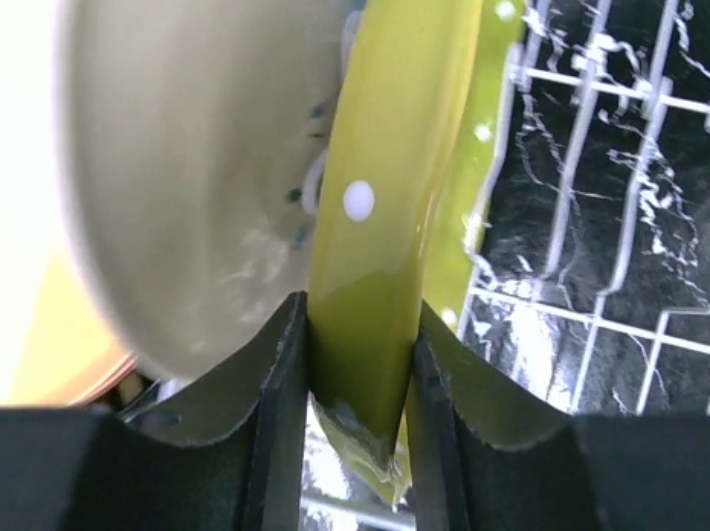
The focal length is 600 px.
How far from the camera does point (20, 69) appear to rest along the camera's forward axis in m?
0.267

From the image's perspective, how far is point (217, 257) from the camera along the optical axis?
7.12 inches

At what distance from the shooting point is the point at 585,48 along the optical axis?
297 millimetres

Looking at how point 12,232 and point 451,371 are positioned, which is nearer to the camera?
point 451,371

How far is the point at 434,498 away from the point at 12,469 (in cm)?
6.8

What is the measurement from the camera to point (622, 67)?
295mm

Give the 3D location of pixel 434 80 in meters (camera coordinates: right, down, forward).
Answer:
(0.014, -0.032, 0.100)

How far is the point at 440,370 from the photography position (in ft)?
0.315

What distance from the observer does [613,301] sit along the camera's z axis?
11.69 inches

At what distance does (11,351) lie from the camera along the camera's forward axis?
0.269 meters

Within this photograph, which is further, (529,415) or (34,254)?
(34,254)

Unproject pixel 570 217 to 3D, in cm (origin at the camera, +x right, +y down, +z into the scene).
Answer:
(11.0, -2.5, 29.9)

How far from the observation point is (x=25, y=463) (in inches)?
1.30

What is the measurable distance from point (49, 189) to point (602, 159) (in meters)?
0.265

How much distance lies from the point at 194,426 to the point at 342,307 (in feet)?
0.157

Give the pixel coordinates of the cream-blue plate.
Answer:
(185, 122)

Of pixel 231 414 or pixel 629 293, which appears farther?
pixel 629 293

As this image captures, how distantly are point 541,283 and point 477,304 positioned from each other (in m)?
0.034
